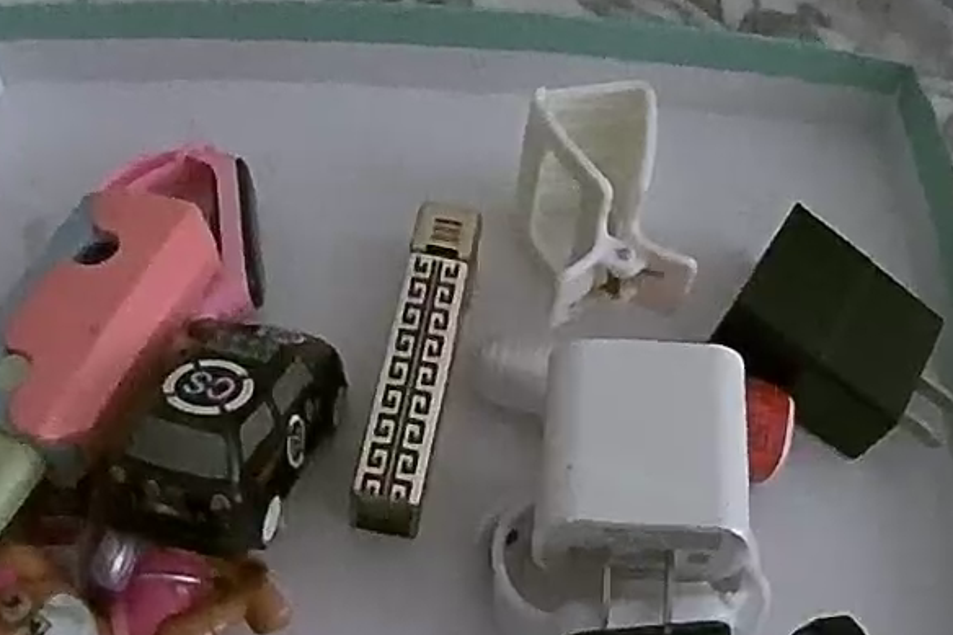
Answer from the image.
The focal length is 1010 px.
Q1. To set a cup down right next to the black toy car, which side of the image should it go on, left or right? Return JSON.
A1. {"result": "left"}

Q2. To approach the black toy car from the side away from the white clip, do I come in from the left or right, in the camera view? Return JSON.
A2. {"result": "left"}

